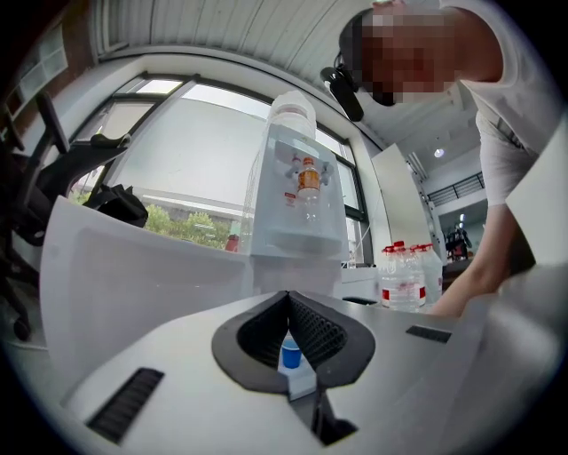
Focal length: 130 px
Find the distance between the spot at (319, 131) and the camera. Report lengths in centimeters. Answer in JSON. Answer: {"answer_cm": 180.1}
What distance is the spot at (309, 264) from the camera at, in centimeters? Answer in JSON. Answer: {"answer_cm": 33.2}
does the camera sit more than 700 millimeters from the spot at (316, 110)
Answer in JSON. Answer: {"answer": true}
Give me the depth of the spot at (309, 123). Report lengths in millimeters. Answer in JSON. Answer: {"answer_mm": 557}
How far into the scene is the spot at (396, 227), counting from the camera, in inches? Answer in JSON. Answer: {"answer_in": 47.7}
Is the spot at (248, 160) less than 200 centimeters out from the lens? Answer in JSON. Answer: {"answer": true}
